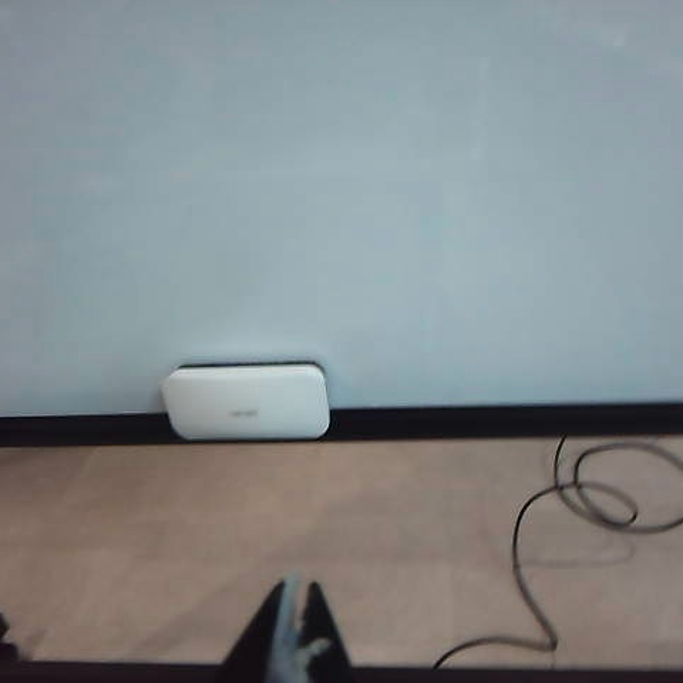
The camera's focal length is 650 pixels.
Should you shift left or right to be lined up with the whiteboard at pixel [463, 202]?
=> Right
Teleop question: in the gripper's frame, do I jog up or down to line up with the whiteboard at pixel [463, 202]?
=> Down
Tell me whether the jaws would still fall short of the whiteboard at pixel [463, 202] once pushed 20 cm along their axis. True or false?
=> True
